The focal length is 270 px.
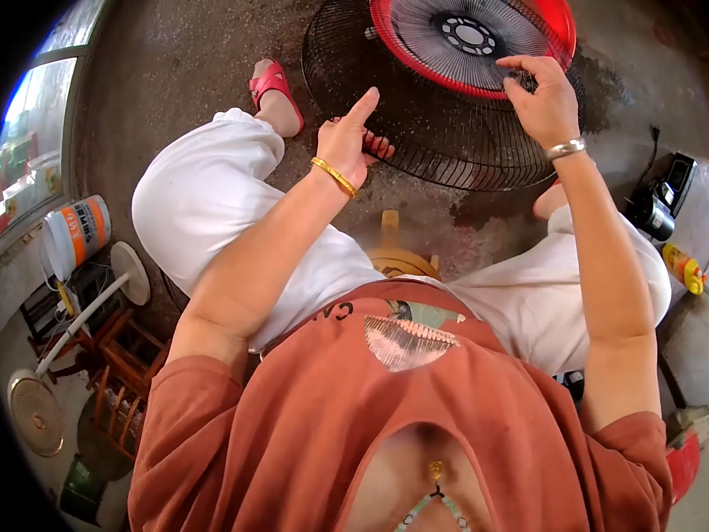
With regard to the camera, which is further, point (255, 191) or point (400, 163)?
point (400, 163)

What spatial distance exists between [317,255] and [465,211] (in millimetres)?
456

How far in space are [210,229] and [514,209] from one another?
26.74 inches

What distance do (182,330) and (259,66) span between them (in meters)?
0.592

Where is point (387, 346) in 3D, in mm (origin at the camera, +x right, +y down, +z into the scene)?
(26, 66, 216)

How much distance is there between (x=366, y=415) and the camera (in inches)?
6.66

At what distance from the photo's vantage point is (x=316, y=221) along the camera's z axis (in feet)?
0.915

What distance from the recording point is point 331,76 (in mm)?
537

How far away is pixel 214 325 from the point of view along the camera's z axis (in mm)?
254

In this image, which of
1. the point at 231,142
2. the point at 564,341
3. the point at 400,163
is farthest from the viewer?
the point at 400,163

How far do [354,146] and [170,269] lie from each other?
0.265m

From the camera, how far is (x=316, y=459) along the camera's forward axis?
0.450 feet

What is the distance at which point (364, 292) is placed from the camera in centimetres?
35.5

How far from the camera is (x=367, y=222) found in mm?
716

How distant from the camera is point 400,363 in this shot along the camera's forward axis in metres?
0.213

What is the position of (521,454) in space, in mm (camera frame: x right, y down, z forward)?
(108, 130, 126)

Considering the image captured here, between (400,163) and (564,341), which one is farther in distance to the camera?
(400,163)

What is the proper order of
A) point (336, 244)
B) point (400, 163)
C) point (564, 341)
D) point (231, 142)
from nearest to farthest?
point (564, 341) < point (231, 142) < point (336, 244) < point (400, 163)

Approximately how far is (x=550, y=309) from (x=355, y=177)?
301 millimetres

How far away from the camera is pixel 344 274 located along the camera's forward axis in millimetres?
404

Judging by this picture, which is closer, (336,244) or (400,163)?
(336,244)

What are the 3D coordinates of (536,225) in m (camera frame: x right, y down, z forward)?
(0.493, -0.115, 0.623)

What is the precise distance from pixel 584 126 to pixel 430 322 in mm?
746
